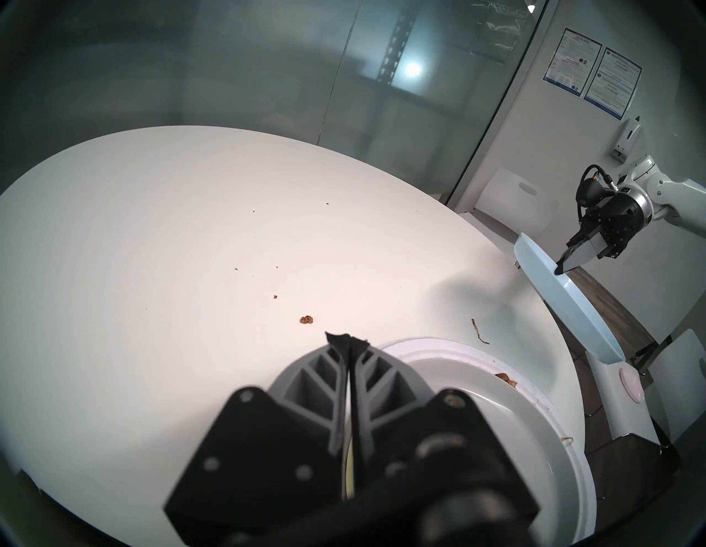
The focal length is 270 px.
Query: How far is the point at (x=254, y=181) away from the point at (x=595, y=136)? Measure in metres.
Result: 1.884 metres
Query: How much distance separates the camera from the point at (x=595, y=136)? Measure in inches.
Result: 49.5 inches
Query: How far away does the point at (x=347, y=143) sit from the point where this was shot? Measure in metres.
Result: 1.024 metres
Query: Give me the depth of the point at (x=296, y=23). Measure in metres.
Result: 0.625 metres
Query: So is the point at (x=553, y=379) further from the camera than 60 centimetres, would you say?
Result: no
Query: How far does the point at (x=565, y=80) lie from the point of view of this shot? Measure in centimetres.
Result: 126.0 centimetres
